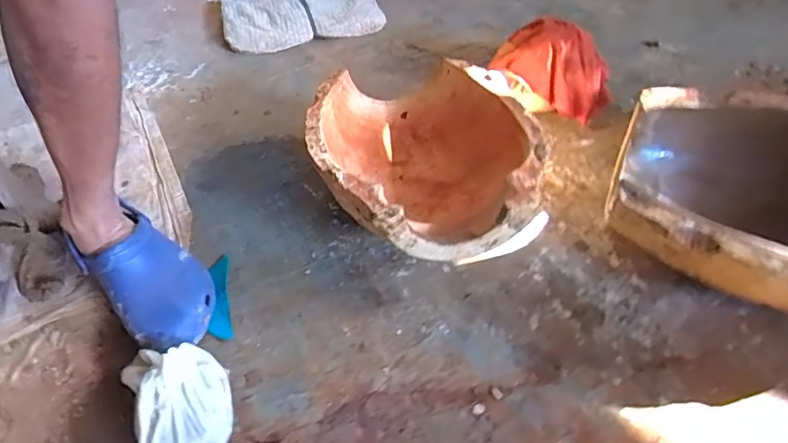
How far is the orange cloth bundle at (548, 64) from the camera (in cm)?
84.0
